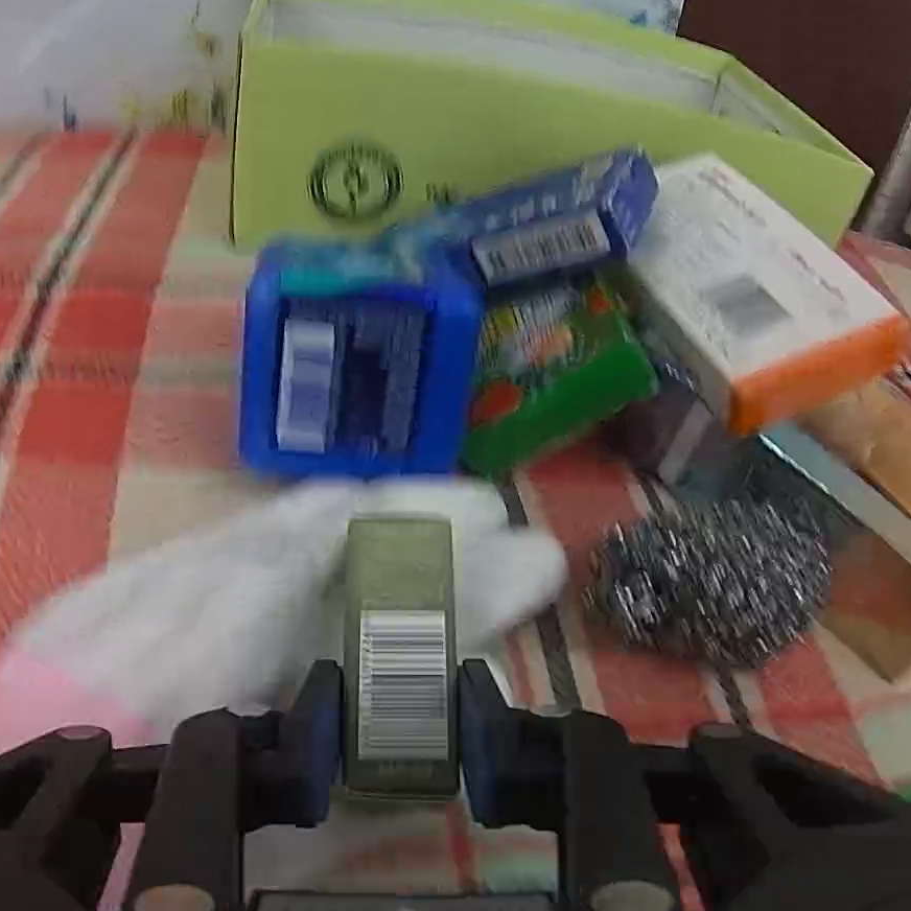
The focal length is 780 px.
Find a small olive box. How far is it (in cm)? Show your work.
Pixel: (400, 620)
Edges: (342, 656), (458, 656)
Span in the image = 458 − 342 = 116 px
Real span ≈ 2.0 cm
Distance = focal length × real span / span in the image = 780 × 2.0 / 116 = 13.4 cm
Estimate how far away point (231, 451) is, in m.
0.218
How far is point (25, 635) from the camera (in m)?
0.155
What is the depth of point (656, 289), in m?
0.219
